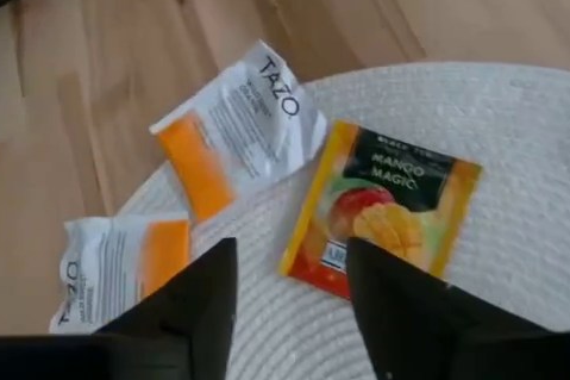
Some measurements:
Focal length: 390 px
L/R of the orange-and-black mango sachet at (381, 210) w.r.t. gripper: right
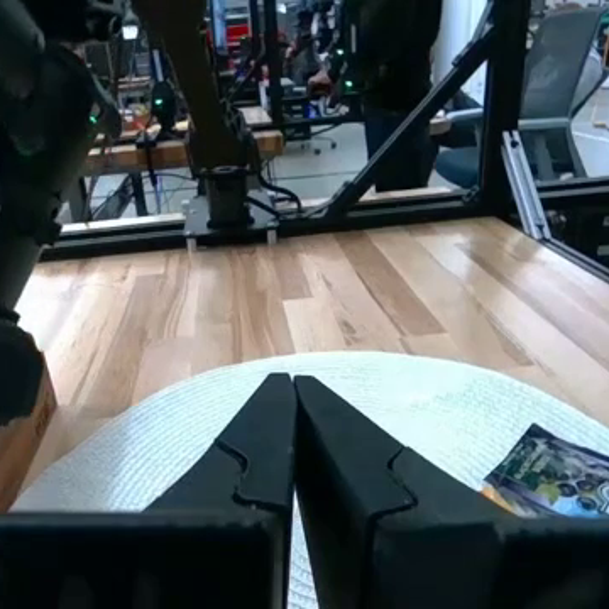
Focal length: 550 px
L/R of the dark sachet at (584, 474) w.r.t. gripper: right
